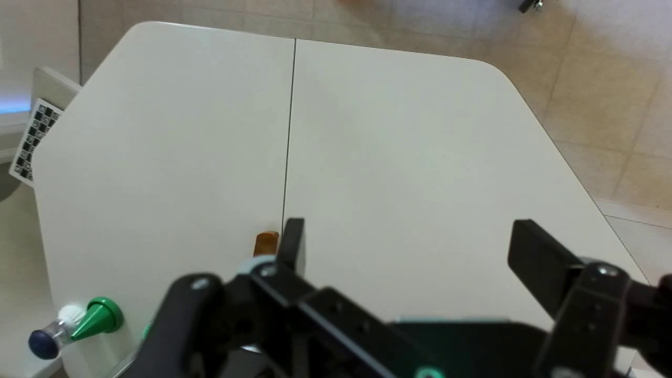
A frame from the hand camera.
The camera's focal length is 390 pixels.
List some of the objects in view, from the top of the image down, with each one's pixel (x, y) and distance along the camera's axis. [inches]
checkerboard calibration board: [44, 115]; 34.6 in
green plastic cone: [102, 315]; 26.0 in
clear bottle: [46, 343]; 25.5 in

